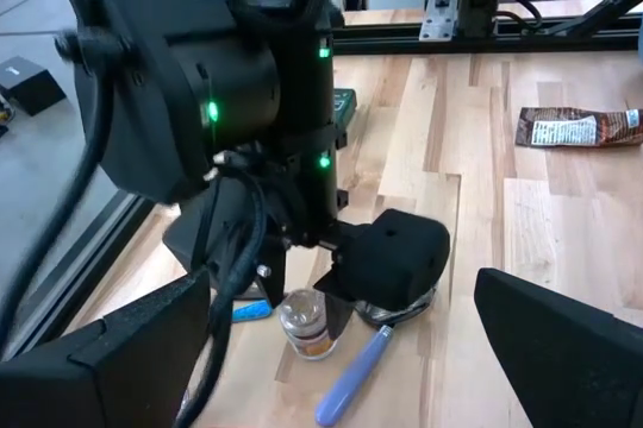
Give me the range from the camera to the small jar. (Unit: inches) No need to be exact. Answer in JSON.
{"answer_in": 12}
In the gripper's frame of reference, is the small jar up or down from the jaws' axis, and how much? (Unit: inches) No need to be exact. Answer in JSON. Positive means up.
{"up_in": -4}
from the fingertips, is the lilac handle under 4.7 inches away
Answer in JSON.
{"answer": false}
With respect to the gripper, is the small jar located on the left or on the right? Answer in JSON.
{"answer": "left"}
